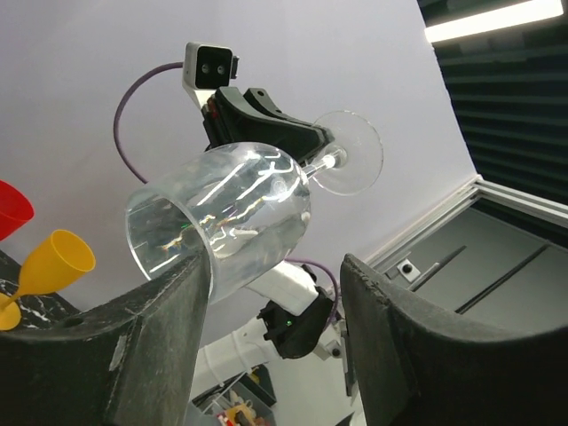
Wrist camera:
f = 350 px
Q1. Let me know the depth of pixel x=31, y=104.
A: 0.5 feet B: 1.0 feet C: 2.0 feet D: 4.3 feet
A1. C

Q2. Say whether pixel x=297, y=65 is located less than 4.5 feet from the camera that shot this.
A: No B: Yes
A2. B

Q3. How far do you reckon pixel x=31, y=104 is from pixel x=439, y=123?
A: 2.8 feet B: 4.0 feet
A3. A

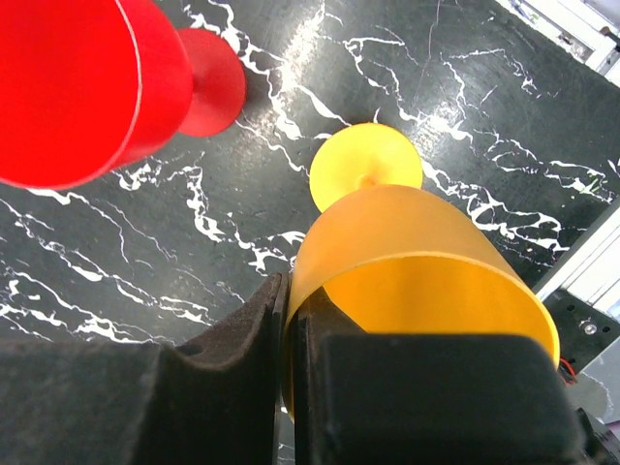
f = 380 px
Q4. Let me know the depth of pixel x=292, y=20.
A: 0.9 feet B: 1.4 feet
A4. A

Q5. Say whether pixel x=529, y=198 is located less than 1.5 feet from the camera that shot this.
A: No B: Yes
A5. B

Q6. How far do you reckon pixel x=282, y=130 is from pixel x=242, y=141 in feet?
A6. 0.1 feet.

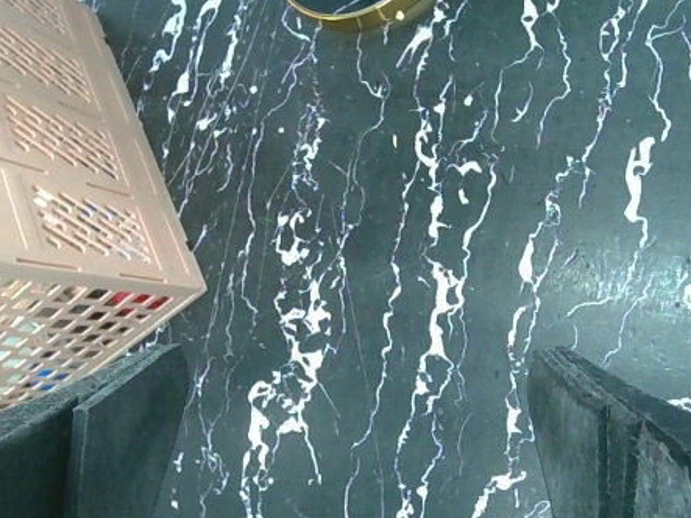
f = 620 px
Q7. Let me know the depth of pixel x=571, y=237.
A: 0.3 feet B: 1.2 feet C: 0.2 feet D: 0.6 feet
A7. B

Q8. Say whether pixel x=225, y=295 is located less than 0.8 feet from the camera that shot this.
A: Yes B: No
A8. B

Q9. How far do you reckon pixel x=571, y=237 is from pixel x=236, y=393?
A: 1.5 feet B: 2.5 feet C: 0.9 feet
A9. C

